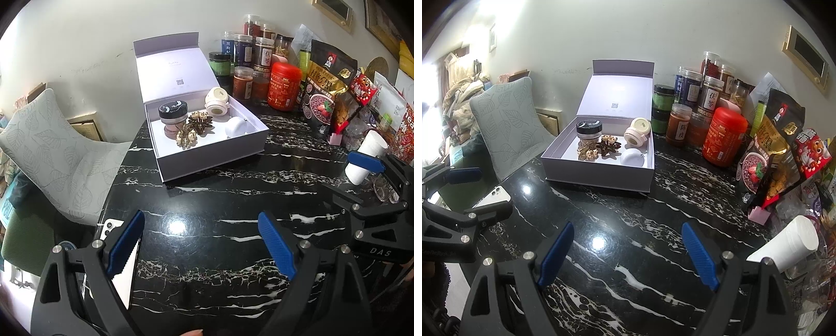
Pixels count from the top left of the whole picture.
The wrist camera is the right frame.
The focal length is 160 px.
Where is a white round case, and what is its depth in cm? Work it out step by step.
Pixel: (632, 158)
Opposite edges: (620, 156), (644, 158)
Size in pixels = sqrt((644 - 620)**2 + (158 - 156)**2) = 24 px
True size ~ 5.0 cm
Distance = focal length * true size / size in pixels = 160 * 5.0 / 24 = 33.3 cm
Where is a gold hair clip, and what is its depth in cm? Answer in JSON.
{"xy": [586, 152], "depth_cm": 35.8}
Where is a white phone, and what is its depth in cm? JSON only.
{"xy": [493, 197], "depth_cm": 25.6}
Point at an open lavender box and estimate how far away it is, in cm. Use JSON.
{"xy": [597, 173], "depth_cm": 29.7}
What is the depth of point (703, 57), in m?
0.37
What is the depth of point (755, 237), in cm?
24.0
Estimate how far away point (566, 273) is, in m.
0.19
